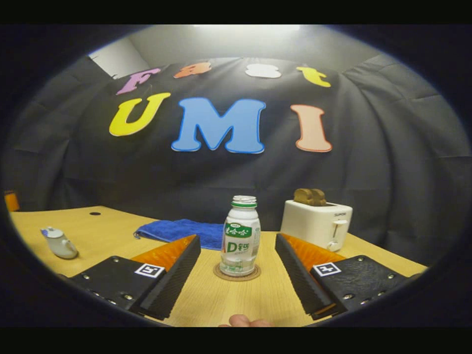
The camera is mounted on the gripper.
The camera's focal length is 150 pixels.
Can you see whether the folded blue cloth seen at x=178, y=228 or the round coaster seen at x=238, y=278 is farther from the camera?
It's the folded blue cloth.
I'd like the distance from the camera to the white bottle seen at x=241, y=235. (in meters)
0.21 meters or so.
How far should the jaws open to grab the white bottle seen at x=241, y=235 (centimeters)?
About 6 centimeters, judging by the image.
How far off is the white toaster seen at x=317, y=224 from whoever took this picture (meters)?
The camera is 0.29 meters from the white toaster seen at x=317, y=224.
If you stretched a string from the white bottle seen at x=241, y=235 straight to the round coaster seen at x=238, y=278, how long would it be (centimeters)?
About 10 centimeters apart.
